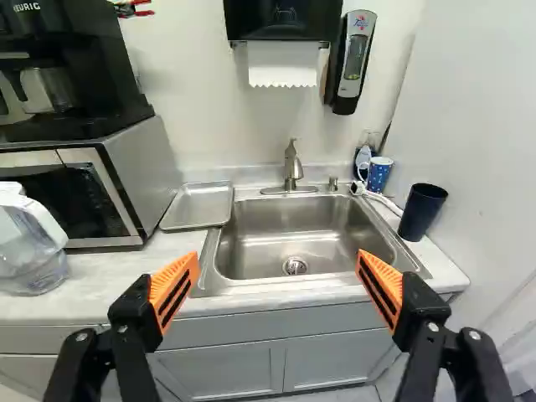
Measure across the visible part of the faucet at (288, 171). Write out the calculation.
True size ≈ 19.8 cm
Edges: (287, 146), (289, 193)
Size in the image = sqrt((289 - 287)^2 + (193 - 146)^2) = 47 px
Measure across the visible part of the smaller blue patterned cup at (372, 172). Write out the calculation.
True size ≈ 13.5 cm
Edges: (366, 188), (378, 157)
Size in the image = sqrt((378 - 366)^2 + (188 - 157)^2) = 33 px
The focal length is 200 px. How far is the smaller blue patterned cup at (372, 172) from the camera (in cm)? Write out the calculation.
Distance = focal length * true size / size in the image = 200 * 13.5 / 33 = 81.8 cm
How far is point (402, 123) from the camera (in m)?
0.747
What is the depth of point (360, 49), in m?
0.632
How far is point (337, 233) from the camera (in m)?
0.926
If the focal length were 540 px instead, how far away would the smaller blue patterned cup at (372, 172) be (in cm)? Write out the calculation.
Distance = focal length * true size / size in the image = 540 * 13.5 / 33 = 220.9 cm
